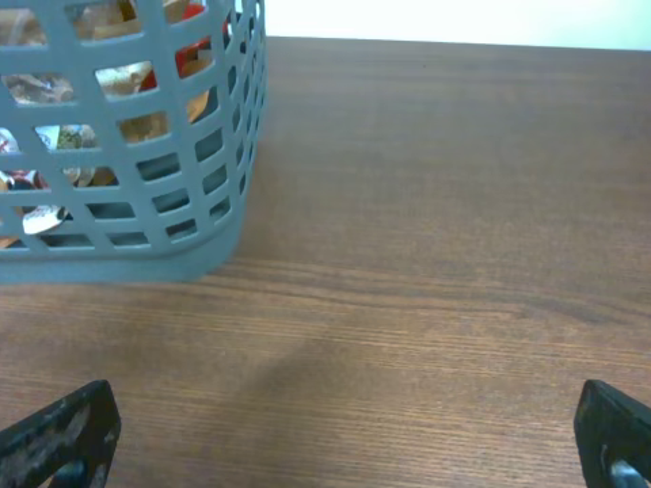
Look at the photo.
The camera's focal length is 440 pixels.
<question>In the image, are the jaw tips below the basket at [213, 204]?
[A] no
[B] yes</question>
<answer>B</answer>
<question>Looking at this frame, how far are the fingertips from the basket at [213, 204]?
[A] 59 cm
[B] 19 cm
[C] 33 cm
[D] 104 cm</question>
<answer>B</answer>
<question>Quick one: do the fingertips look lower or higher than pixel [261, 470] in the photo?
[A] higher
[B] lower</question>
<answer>A</answer>
